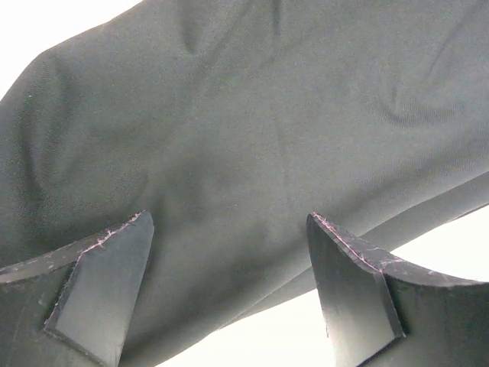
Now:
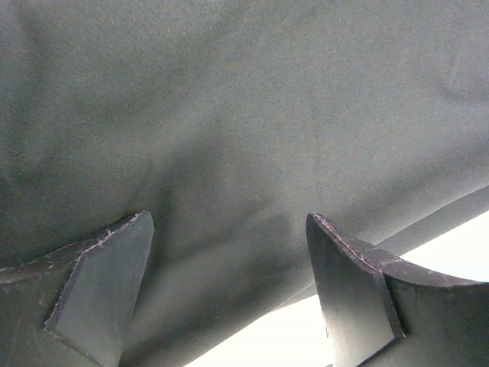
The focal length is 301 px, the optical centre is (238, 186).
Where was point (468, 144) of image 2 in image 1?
[419, 160]
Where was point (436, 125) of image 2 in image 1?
[388, 144]
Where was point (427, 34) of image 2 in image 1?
[370, 72]
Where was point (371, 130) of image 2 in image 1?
[331, 149]
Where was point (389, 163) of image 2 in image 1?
[350, 176]
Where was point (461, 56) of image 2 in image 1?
[401, 87]
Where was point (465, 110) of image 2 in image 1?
[412, 131]
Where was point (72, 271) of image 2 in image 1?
on the gripper
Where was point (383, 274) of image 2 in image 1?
on the gripper
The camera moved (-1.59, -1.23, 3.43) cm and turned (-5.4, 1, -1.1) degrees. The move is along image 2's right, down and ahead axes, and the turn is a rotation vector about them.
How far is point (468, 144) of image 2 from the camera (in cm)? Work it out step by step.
Same point in image 1: (419, 160)
Lens distortion: small
Corrected for the turn = (419, 160) rotated by (5.4, -1, 1.1) degrees = (415, 135)
Parallax in x = 415 − 468 = -53 px
Pixels from centre = 415 − 238 = 177 px
Depth = (focal length × move right − pixels from centre × move ahead) / parallax = (301 × (-1.59) − 177 × 3.43) / (-53) = (-478.59 − 607.11) / (-53) = -1085.7 / (-53) = 20.5 cm
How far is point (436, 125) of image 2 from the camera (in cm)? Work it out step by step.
Same point in image 1: (388, 144)
Lens distortion: small
Corrected for the turn = (388, 144) rotated by (5.4, -1, 1.1) degrees = (385, 118)
Parallax in x = 385 − 436 = -51 px
Pixels from centre = 385 − 238 = 147 px
Depth = (focal length × move right − pixels from centre × move ahead) / parallax = (301 × (-1.59) − 147 × 3.43) / (-51) = (-478.59 − 504.21) / (-51) = -982.8 / (-51) = 19.3 cm
